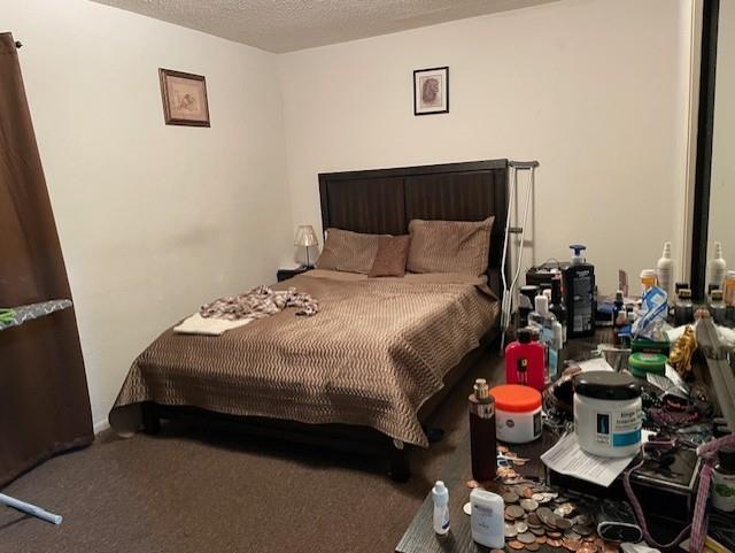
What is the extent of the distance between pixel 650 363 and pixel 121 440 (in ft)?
8.21

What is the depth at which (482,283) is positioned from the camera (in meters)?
3.36

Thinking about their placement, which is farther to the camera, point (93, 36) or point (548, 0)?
point (548, 0)

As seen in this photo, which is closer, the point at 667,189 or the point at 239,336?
the point at 239,336

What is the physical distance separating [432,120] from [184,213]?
187cm

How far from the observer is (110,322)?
299 centimetres

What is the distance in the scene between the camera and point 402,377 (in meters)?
2.22

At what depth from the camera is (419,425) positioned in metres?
2.10

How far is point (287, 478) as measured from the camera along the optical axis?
7.43 feet

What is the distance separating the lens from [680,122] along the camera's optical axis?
2582 mm

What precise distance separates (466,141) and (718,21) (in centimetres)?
213

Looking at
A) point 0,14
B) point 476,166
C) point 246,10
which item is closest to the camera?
point 0,14

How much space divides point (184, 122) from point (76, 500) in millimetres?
2292

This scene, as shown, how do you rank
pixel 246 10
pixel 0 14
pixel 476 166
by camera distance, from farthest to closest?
pixel 476 166 → pixel 246 10 → pixel 0 14

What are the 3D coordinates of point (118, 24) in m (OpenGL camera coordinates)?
(-1.41, 1.42, -3.00)

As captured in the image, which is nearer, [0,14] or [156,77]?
[0,14]

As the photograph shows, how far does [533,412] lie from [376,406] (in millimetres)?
1060

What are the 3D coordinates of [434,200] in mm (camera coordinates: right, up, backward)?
(495, 558, -3898)

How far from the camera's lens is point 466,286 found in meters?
3.20

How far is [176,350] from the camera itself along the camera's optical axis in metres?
2.60

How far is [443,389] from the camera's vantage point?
8.63 ft

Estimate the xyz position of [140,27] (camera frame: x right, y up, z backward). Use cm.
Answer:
(-134, 147, -313)

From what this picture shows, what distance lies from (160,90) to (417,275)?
6.58 feet
